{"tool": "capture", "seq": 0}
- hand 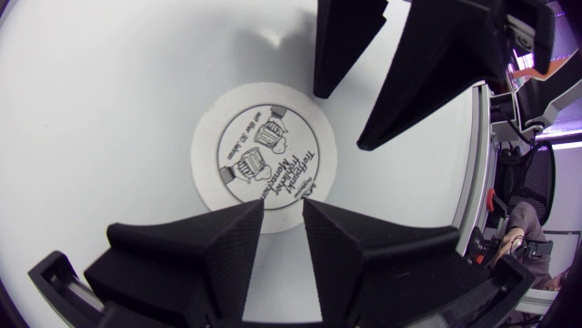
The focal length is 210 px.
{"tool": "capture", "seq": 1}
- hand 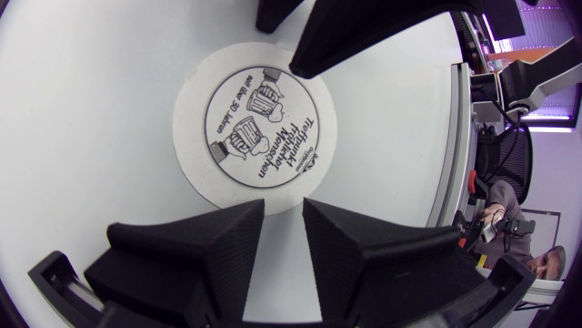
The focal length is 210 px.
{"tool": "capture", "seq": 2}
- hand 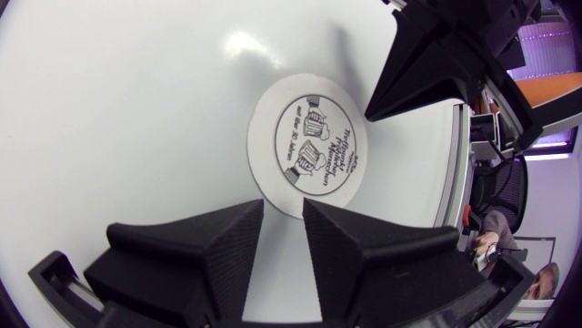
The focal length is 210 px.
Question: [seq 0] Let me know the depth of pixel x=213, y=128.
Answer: It's about 12.7 centimeters away.

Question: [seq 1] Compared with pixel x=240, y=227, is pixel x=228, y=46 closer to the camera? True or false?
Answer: False.

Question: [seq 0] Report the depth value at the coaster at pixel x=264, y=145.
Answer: I'd estimate 13.6 centimeters.

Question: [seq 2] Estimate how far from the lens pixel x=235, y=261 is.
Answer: Approximately 6.8 centimeters.

